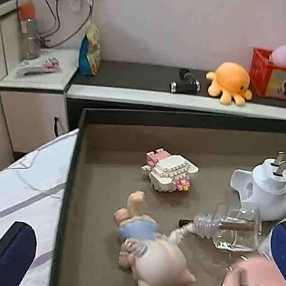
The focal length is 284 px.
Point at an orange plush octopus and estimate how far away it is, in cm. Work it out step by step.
Location: (229, 81)
Edges: (226, 62), (231, 104)
Apparent span = sqrt((231 - 226)^2 + (104 - 62)^2) = 42 px
Physical span: about 17.1 cm
Distance = focal length * physical span / apparent span = 284 * 17.1 / 42 = 115.6 cm
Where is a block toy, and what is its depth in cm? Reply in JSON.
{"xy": [170, 173], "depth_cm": 26.9}
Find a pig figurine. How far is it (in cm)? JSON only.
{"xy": [153, 253], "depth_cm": 18.5}
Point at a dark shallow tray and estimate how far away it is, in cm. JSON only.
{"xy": [66, 207], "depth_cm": 20.3}
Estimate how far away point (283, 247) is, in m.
0.097
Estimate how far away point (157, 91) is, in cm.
111.8
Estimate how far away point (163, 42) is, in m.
1.283
